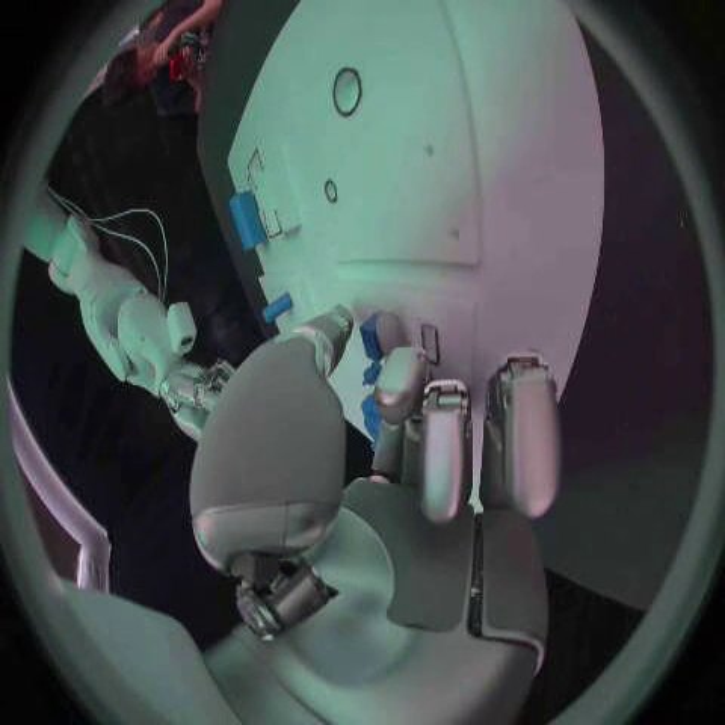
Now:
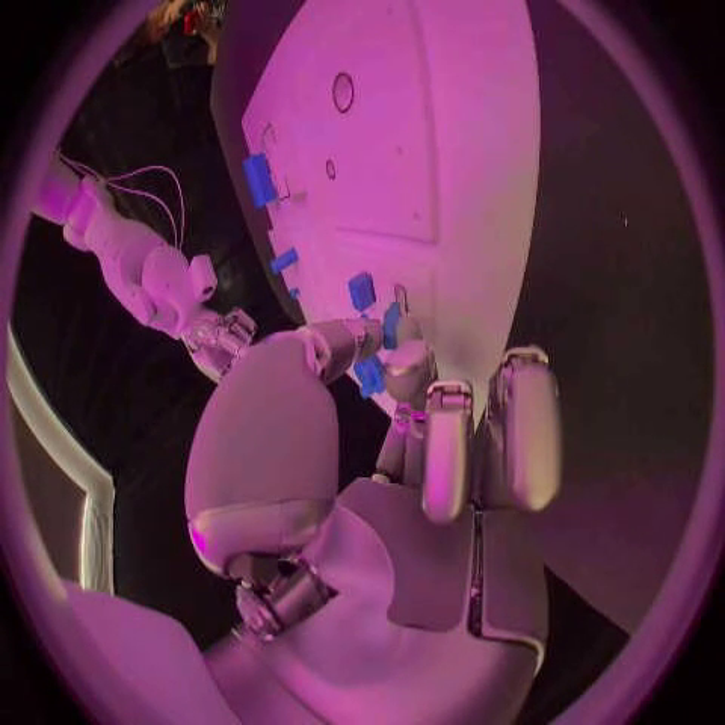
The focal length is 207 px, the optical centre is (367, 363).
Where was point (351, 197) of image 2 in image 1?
[359, 220]
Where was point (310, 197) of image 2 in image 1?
[305, 229]
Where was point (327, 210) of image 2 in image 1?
[326, 242]
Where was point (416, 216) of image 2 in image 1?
[452, 234]
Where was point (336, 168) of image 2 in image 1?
[338, 188]
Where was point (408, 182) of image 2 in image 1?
[441, 189]
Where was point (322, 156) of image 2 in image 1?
[320, 176]
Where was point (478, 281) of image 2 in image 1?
[535, 309]
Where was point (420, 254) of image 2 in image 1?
[457, 283]
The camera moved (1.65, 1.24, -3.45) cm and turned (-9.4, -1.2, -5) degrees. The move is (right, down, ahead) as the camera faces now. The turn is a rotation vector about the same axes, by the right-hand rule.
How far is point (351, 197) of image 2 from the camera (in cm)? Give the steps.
Same point in image 1: (359, 220)
Lens distortion: too large to triangulate
Depth ≈ 13.8 cm
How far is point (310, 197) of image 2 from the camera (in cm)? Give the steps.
Same point in image 1: (305, 229)
Lens distortion: too large to triangulate
Depth ≈ 17.9 cm
